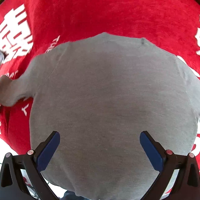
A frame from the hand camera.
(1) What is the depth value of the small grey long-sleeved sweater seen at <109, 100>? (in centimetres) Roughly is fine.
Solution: The camera is 18 centimetres from the small grey long-sleeved sweater seen at <109, 100>.
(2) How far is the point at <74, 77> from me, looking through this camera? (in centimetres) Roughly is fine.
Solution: Estimated at 20 centimetres.
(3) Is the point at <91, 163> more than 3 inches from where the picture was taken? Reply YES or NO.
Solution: YES.
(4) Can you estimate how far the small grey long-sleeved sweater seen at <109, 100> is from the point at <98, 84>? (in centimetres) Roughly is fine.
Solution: About 4 centimetres, straight-line.
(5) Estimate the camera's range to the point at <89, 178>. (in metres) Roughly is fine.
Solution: It's about 0.15 metres away.
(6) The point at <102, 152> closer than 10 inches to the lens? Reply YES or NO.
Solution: YES.
